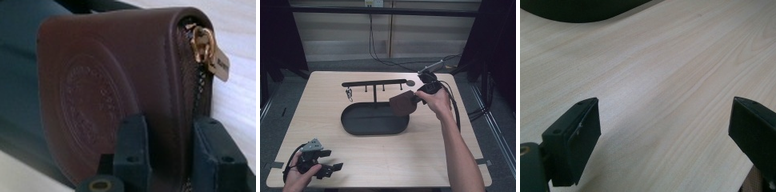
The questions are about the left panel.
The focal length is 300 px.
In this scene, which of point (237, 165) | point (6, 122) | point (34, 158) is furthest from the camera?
point (6, 122)

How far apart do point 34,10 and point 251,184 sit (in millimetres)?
287

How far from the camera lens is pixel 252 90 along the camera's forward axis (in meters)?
0.222

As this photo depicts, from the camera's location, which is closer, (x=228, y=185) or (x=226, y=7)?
(x=228, y=185)

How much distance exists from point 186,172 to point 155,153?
1.3cm

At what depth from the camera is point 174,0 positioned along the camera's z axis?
0.837 feet

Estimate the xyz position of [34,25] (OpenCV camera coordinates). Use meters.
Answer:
(-0.091, -0.069, 0.303)

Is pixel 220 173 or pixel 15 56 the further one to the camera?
pixel 15 56

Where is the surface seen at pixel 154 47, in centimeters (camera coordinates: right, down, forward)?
(0.9, -1.5, 9.5)

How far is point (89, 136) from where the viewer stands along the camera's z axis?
0.142 metres

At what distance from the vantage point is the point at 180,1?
9.96 inches

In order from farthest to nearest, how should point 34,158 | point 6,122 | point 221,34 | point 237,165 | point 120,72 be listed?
1. point 6,122
2. point 34,158
3. point 221,34
4. point 120,72
5. point 237,165

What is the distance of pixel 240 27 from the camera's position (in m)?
0.232

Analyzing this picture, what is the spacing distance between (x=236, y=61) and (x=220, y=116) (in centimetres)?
4.4

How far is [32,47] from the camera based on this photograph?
30.1 centimetres

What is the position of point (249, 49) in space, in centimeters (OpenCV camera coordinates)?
(9.4, -3.5, 22.7)

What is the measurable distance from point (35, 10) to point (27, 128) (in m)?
0.118

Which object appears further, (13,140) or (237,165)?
(13,140)

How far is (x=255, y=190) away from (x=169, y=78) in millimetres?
42

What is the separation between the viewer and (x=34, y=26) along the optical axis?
0.993ft

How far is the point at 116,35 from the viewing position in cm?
10.7

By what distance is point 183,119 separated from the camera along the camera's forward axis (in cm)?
9.5
